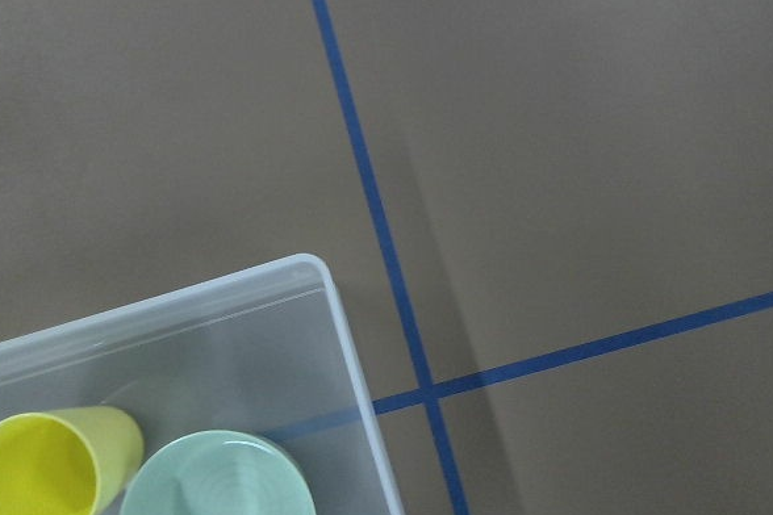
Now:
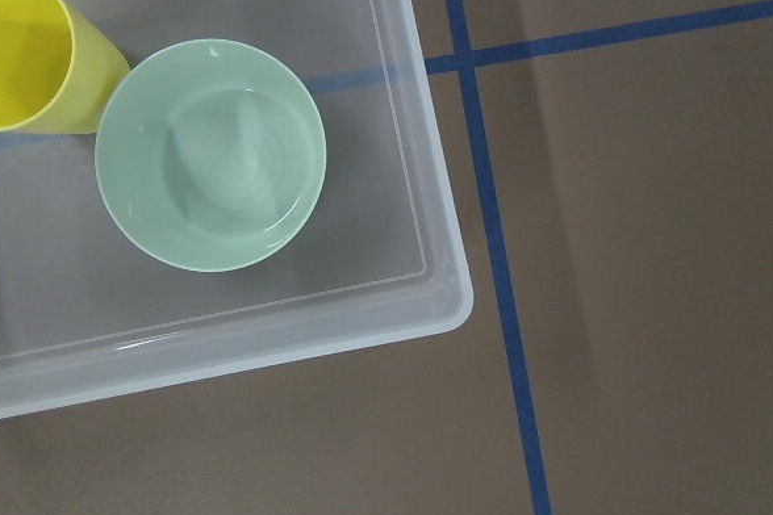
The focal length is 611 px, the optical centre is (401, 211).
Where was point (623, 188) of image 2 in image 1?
[578, 496]
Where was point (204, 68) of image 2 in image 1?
[206, 435]
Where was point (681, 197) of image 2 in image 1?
[629, 499]
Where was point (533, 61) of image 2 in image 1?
[486, 389]
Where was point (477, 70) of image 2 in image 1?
[441, 401]
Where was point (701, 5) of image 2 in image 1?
[622, 327]
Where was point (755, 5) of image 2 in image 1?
[668, 322]
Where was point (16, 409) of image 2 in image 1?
out of view
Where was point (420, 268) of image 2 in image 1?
out of view
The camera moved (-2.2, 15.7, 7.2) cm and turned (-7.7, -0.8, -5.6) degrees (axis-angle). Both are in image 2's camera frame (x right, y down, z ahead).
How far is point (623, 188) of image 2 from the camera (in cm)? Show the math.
Same point in image 1: (578, 496)
Lens distortion: small
Without the rotation = (578, 496) rotated by (7.7, 0.8, 5.6) degrees = (554, 418)
Shift in y = 418 - 188 = 230 px
Pixels from centre = 418 - 211 = 207 px
Depth = (focal length * move down - pixels from centre * move ahead) / shift = (611 * 15.7 - 207 * 7.2) / 230 = (9592.7 - 1490.4) / 230 = 8102.3 / 230 = 35.2 cm
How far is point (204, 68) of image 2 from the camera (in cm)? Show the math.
Same point in image 1: (206, 435)
Lens distortion: small
Without the rotation = (206, 435) rotated by (7.7, 0.8, 5.6) degrees = (206, 327)
Shift in y = 327 - 68 = 259 px
Pixels from centre = 327 - 211 = 116 px
Depth = (focal length * move down - pixels from centre * move ahead) / shift = (611 * 15.7 - 116 * 7.2) / 259 = (9592.7 - 835.2) / 259 = 8757.5 / 259 = 33.8 cm
